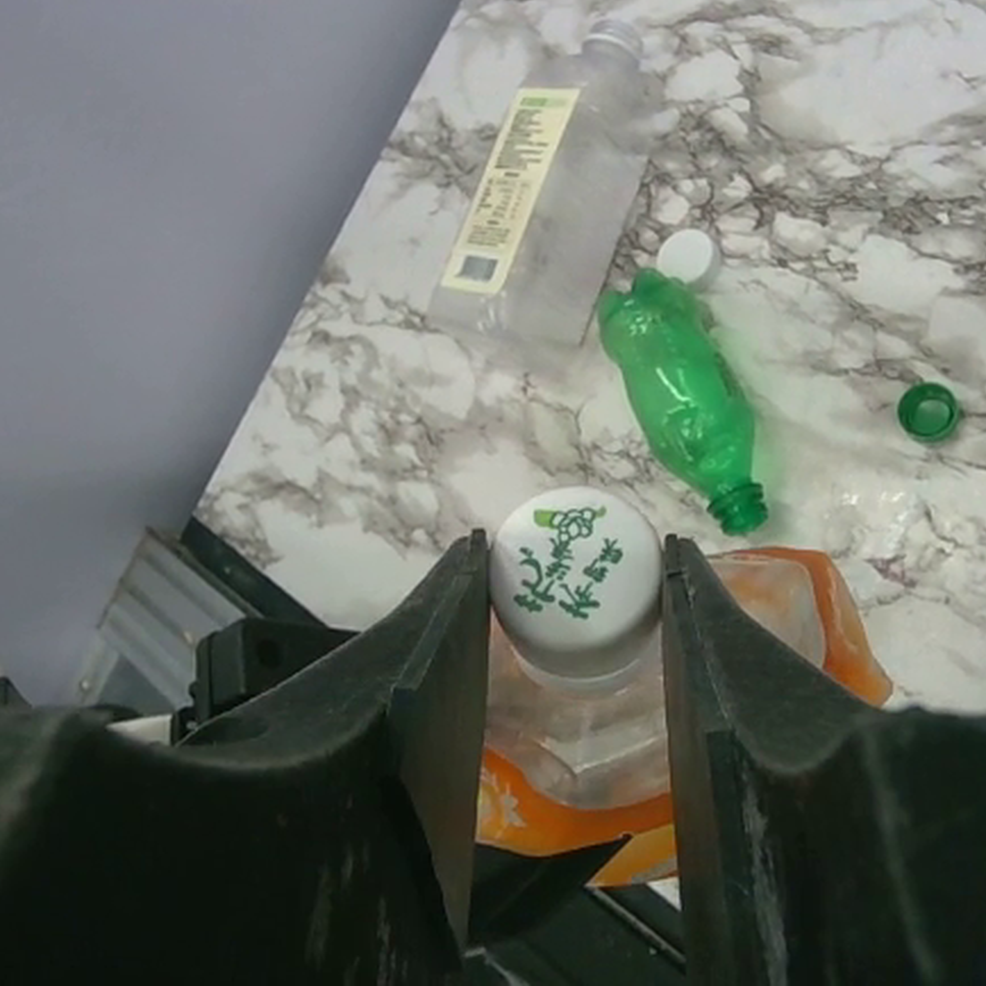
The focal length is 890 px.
Dragging both straight at the camera, does the slim green bottle at column 691, row 407 reach it before the white cap at column 575, row 555?
(A) no (B) yes
A
Suppose someone insists the white cap at column 575, row 555 is not closer to the camera than the slim green bottle at column 691, row 407. Are they wrong or right?
(A) wrong (B) right
A
